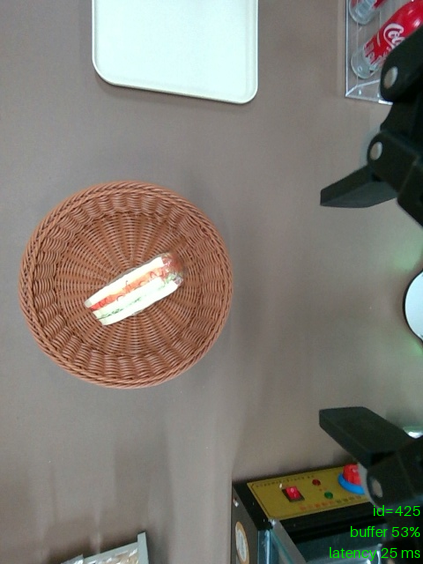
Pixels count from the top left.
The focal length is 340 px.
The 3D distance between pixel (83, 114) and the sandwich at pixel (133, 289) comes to 28.4 cm.
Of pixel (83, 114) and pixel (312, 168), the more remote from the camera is pixel (312, 168).
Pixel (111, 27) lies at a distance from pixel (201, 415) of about 62.8 cm.
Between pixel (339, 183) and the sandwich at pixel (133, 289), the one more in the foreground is pixel (339, 183).
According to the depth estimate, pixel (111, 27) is 51.7 cm from the camera.
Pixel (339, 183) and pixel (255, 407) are 53.7 cm apart.
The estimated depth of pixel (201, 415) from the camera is 57.0 cm.
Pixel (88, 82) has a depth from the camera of 51.1 cm.
